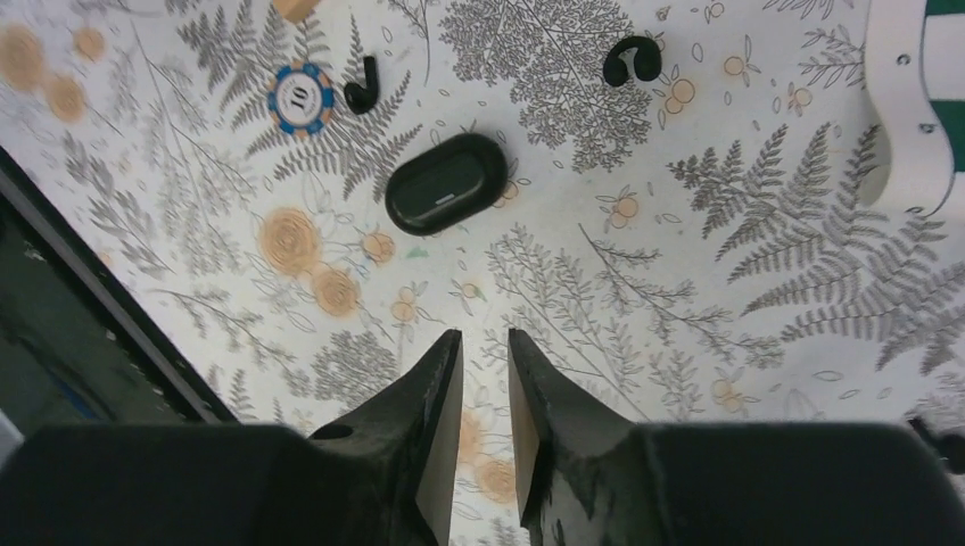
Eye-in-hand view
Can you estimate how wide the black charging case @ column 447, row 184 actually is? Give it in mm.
38 mm
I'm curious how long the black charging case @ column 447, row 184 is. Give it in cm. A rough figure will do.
6 cm
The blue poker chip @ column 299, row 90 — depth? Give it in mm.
270 mm
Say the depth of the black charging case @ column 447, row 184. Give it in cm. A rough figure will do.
24 cm
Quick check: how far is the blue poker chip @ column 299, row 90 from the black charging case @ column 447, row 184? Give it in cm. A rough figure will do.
11 cm
